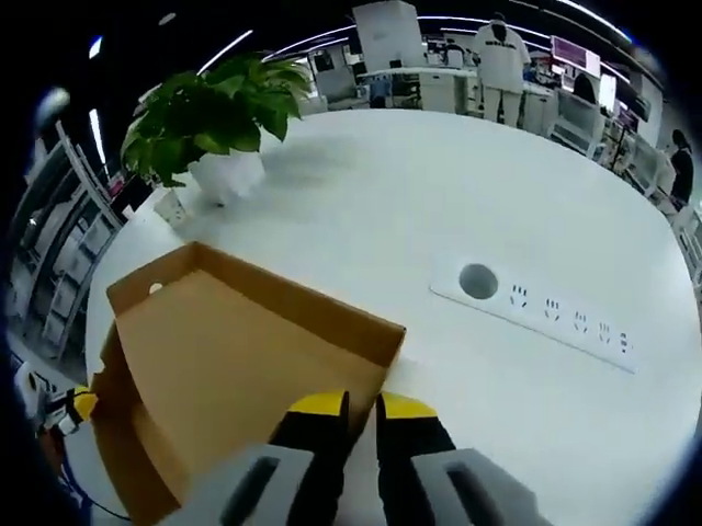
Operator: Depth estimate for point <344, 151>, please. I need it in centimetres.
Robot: Around 42.6 centimetres.
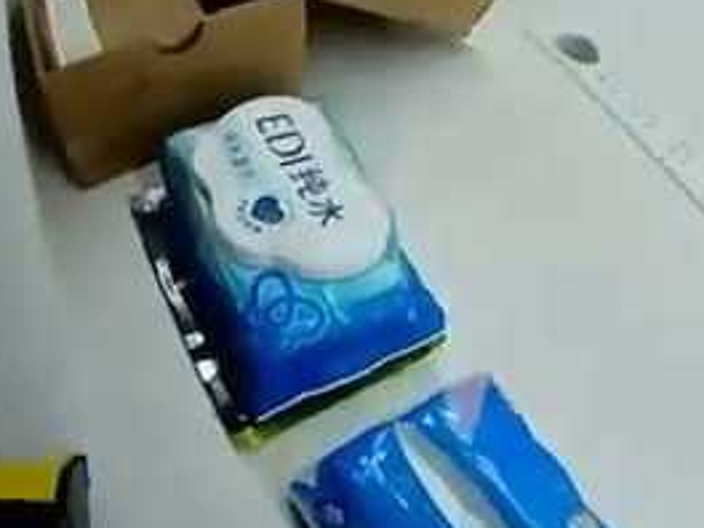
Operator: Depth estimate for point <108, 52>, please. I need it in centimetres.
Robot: Around 24.7 centimetres.
